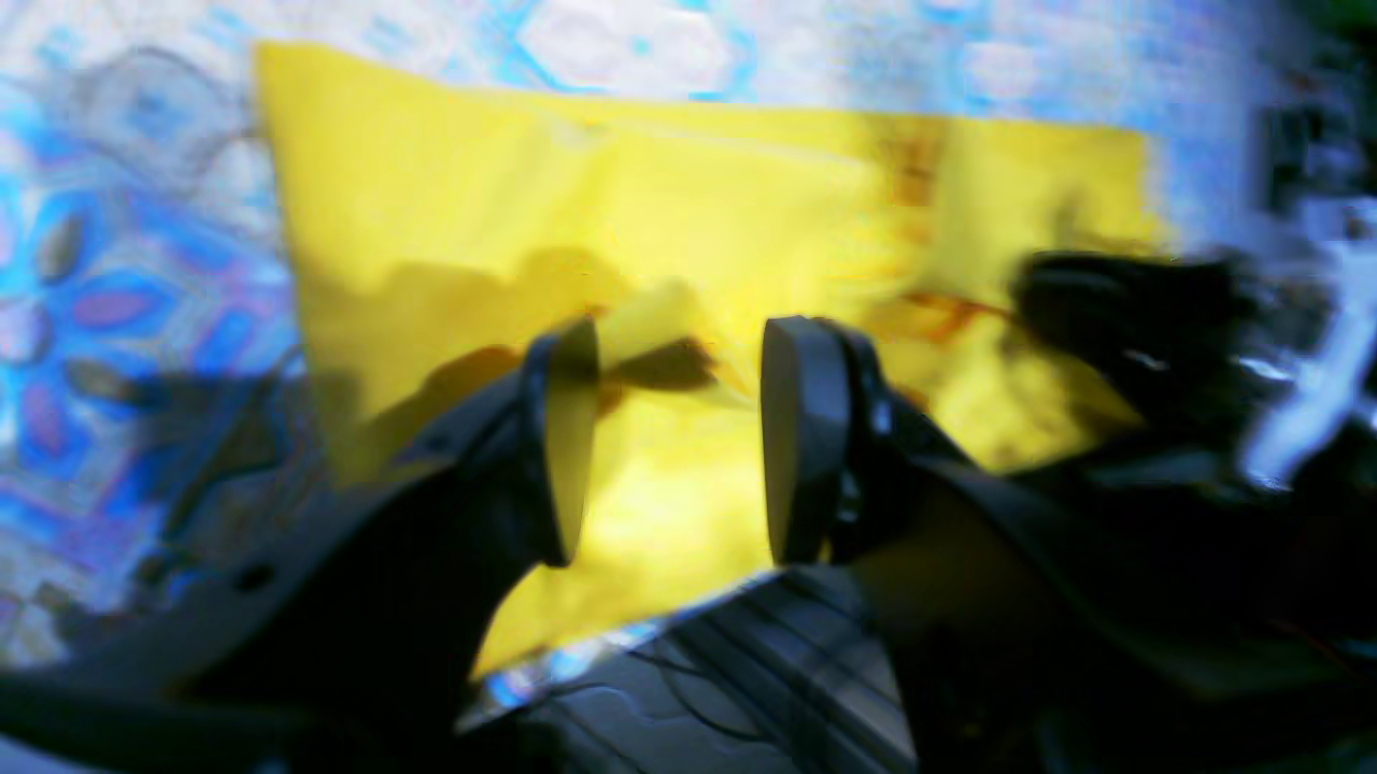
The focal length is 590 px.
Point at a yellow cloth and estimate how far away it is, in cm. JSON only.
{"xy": [499, 211], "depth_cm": 16.3}
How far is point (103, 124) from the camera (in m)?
0.128
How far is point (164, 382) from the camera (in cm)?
14.0
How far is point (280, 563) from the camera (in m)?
0.061
